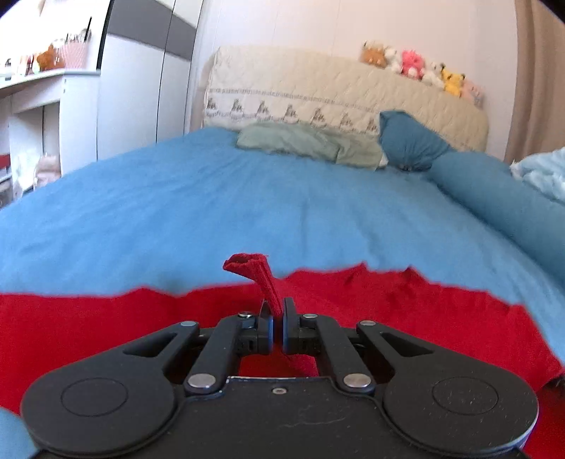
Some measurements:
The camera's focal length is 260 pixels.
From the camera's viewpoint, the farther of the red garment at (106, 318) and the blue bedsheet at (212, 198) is the blue bedsheet.
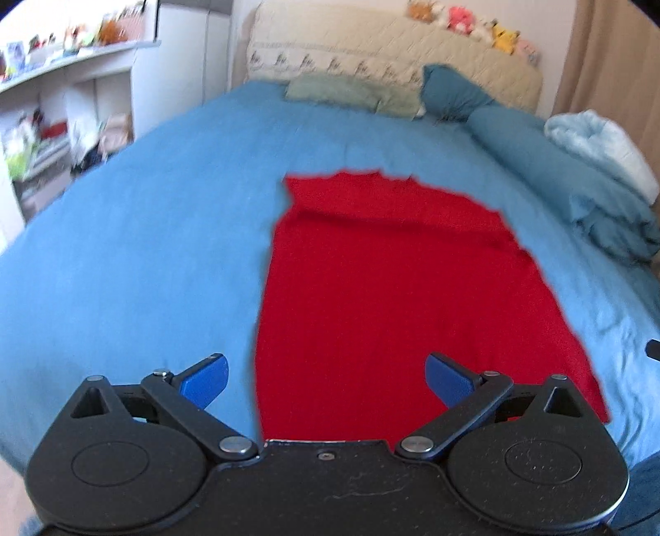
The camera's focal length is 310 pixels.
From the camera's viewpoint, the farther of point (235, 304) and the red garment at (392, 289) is the red garment at (392, 289).
